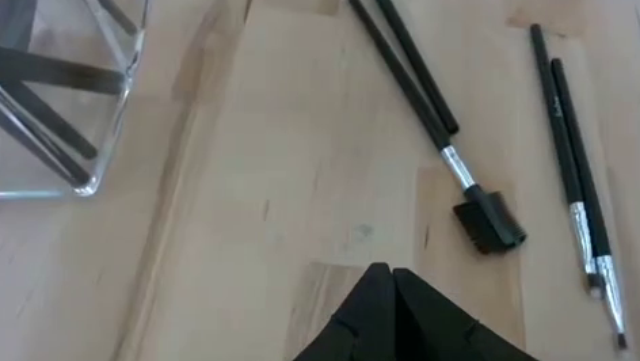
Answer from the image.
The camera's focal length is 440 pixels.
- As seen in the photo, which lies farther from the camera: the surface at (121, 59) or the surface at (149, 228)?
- The surface at (121, 59) is further away.
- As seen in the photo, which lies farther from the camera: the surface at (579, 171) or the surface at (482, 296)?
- The surface at (579, 171) is further away.
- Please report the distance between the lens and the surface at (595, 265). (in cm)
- Maybe 16.4 centimeters.
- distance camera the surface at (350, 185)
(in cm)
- Depth: 18.1 centimeters.
